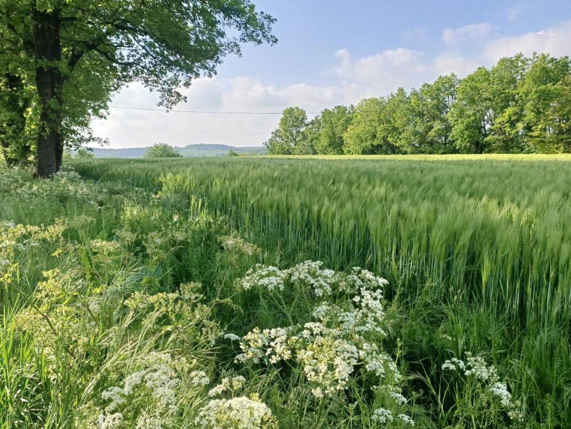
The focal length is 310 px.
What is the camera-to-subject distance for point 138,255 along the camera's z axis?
3.43 m

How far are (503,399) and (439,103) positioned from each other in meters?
63.8

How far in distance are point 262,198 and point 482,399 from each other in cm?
347

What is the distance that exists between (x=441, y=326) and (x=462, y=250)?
2.37 ft

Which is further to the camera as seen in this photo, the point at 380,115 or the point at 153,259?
the point at 380,115

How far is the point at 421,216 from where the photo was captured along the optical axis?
9.12 feet

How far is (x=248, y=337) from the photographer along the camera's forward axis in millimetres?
1170

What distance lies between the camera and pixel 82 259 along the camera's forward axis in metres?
2.24

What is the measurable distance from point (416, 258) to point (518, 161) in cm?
1385

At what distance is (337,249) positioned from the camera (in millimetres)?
3201

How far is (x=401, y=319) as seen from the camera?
2.10 meters

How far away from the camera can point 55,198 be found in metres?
6.04

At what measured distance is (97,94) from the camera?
45.8ft

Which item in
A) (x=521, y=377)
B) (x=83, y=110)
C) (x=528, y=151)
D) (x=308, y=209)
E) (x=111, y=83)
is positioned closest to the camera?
(x=521, y=377)

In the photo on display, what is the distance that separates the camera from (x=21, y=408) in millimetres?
1100

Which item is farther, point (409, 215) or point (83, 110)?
point (83, 110)

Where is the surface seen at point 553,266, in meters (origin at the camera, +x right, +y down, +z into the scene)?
(1.64, 0.32, 1.91)

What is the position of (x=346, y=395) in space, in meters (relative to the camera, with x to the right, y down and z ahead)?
(0.31, 0.94, 1.57)

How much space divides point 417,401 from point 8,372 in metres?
1.94

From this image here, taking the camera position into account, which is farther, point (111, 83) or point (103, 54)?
point (111, 83)

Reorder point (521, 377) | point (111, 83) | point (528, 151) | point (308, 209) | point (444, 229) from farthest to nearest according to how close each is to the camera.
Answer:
point (528, 151), point (111, 83), point (308, 209), point (444, 229), point (521, 377)

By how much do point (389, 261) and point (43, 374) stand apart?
95.0 inches

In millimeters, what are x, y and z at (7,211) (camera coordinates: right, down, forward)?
(-4116, -32, 4443)
